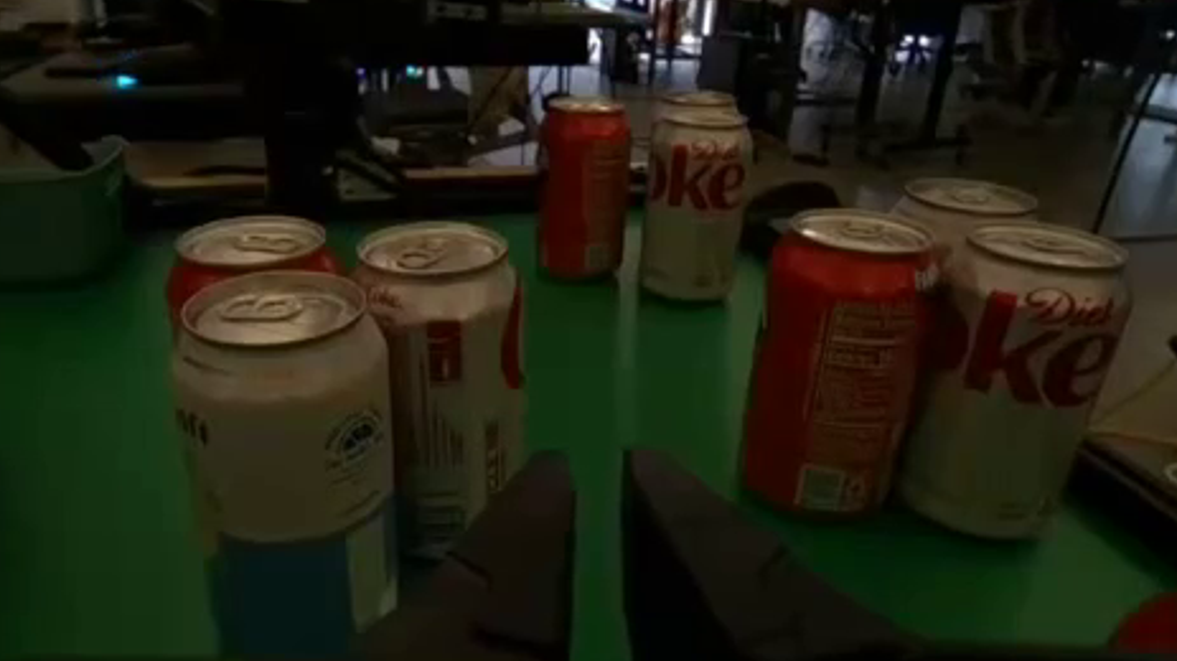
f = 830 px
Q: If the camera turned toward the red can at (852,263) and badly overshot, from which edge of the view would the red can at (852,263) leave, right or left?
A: Left.
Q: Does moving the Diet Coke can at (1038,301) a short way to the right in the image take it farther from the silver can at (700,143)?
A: Yes.
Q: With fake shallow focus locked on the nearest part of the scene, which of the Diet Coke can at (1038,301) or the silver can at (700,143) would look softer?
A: The silver can.
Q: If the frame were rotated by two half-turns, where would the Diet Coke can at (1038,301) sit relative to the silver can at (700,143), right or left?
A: Right.
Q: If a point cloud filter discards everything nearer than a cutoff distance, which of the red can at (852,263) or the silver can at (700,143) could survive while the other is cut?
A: The silver can.
